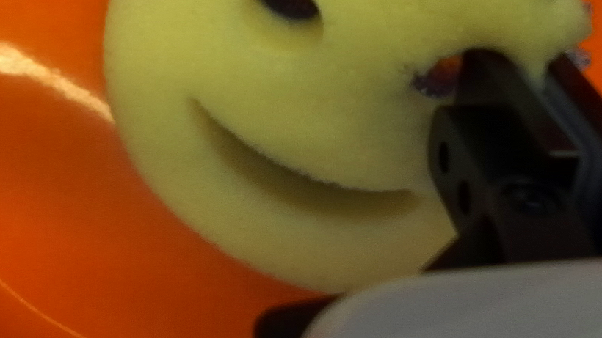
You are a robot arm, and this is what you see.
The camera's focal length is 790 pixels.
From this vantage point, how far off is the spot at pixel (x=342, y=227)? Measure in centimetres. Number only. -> 18.1
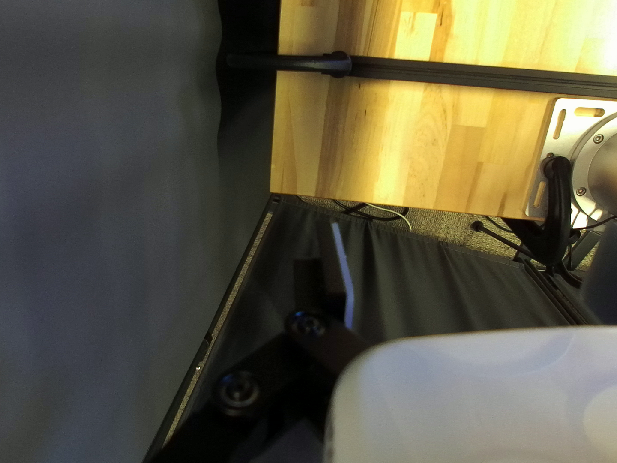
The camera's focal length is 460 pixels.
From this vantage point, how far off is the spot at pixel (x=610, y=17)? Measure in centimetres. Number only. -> 45.0
